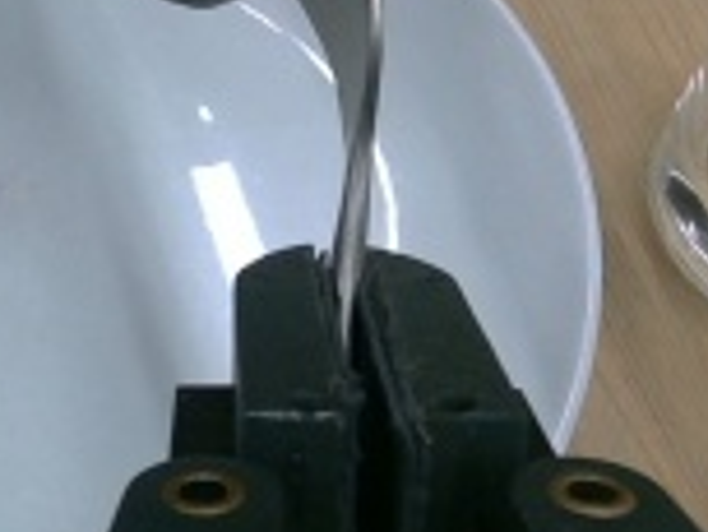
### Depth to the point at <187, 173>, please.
19.5 centimetres

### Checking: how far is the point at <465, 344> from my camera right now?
8.6 centimetres

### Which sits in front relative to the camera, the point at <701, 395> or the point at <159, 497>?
the point at <159, 497>

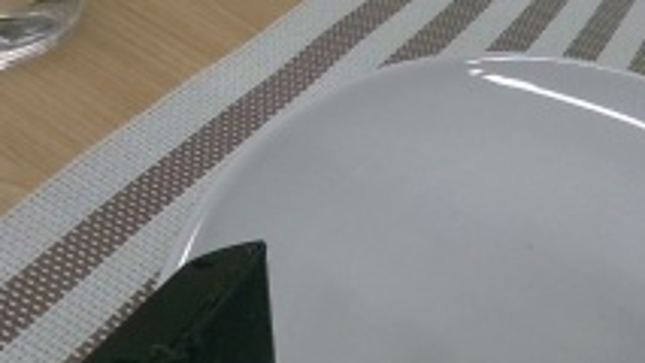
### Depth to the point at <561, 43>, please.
23.4 centimetres

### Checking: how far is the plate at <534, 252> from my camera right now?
16.1 centimetres

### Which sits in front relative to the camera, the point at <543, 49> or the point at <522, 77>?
the point at <522, 77>

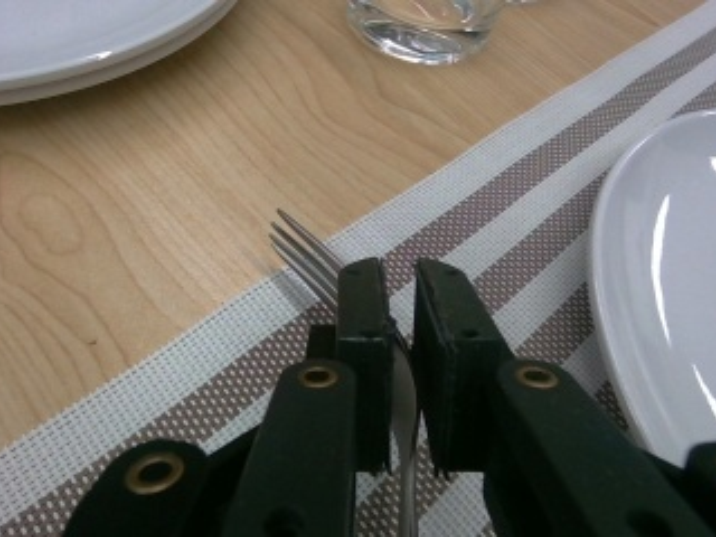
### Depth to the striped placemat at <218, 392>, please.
11.8 centimetres

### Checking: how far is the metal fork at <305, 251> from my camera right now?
14.1 centimetres

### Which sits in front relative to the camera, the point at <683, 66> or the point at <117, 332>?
the point at <117, 332>

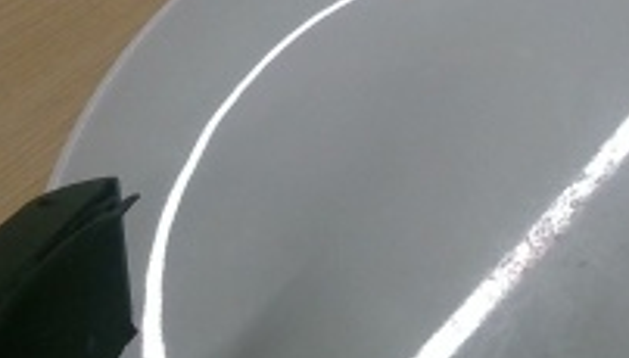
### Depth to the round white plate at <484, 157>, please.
13.6 centimetres

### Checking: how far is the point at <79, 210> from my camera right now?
8.2 centimetres

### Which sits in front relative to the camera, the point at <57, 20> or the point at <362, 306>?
the point at <362, 306>

